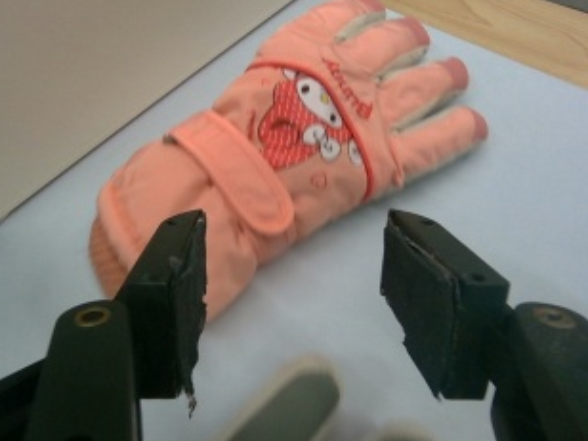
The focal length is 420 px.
closer one? the spot at (252, 291) / the spot at (241, 33)
(A) the spot at (252, 291) (B) the spot at (241, 33)
Answer: (A)
what is distance between the spot at (42, 88) and the spot at (342, 27)
(A) 154 millimetres (B) 87 millimetres (C) 274 millimetres
Answer: (A)
Any idea how far the spot at (419, 384) is from the spot at (252, 291)?
(A) 39 millimetres (B) 165 millimetres (C) 80 millimetres
Answer: (C)
Need to know the nearer one: the spot at (224, 117) or the spot at (342, 27).
(A) the spot at (224, 117) (B) the spot at (342, 27)
Answer: (A)
Can you tell how far the spot at (327, 126) is from the camera?
(A) 106 millimetres (B) 62 millimetres (C) 182 millimetres
Answer: (C)
What's the depth of the spot at (42, 88) in this frame?
(A) 199 millimetres (B) 323 millimetres (C) 122 millimetres
Answer: (A)
How far are the spot at (327, 126) and the spot at (241, 33) from each other?
(A) 42 millimetres (B) 77 millimetres (C) 140 millimetres (D) 23 millimetres
Answer: (C)
